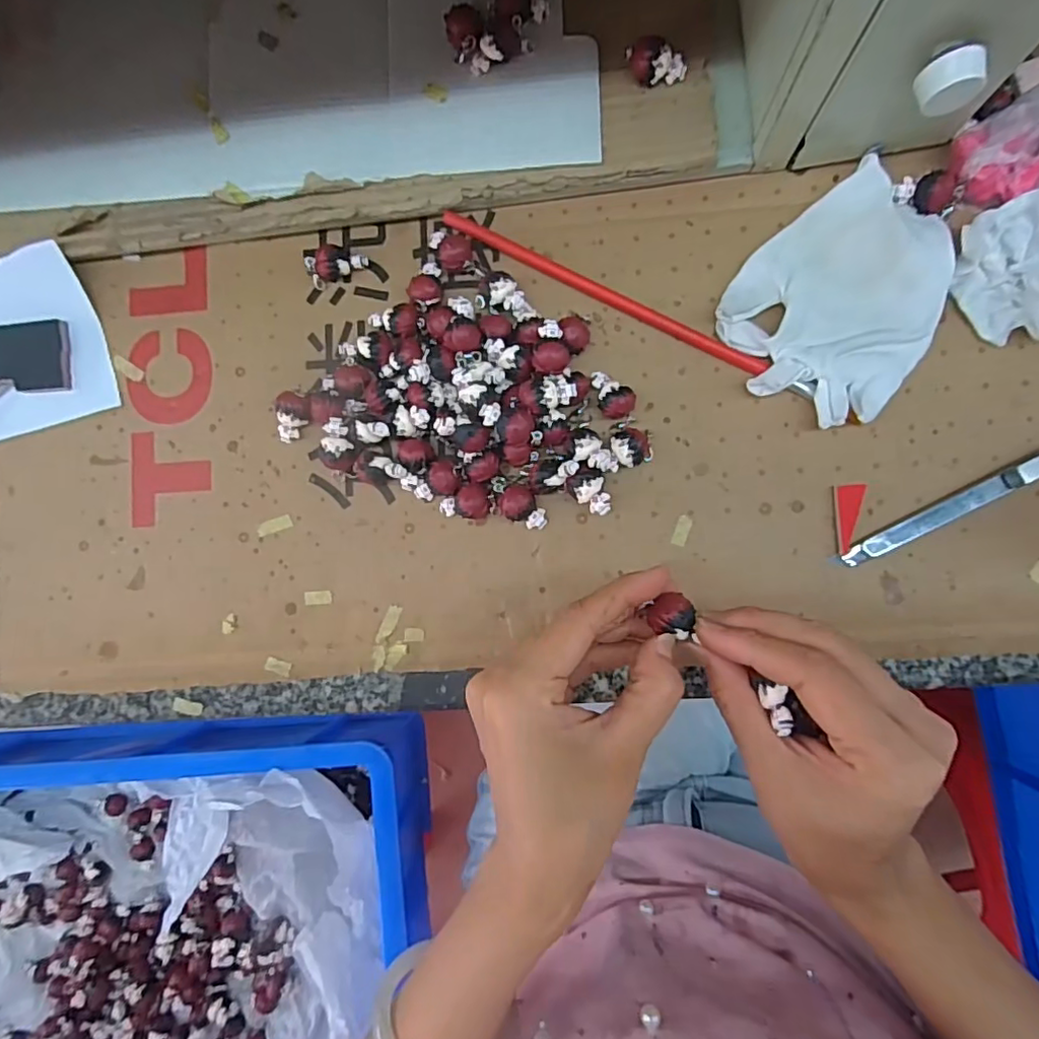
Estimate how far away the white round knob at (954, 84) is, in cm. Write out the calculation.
Opposite edges: (912, 83), (986, 83)
Actual size ≈ 3.3 cm
Apparent size = 986 - 912 = 74 px
Focal length ≈ 600 px
Distance from the camera = focal length * actual size / apparent size = 600 * 3.3 / 74 = 26.8 cm
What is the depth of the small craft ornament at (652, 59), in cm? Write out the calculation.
Opposite edges: (626, 62), (687, 63)
Actual size ≈ 3.2 cm
Apparent size = sqrt((687 - 626)^2 + (63 - 62)^2) = 61 px
Distance from the camera = focal length * actual size / apparent size = 600 * 3.2 / 61 = 31.5 cm
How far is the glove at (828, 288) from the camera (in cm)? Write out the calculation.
Opposite edges: (938, 217), (759, 397)
Actual size ≈ 13.6 cm
Apparent size = sqrt((938 - 759)^2 + (397 - 217)^2) = 254 px
Distance from the camera = focal length * actual size / apparent size = 600 * 13.6 / 254 = 32.1 cm
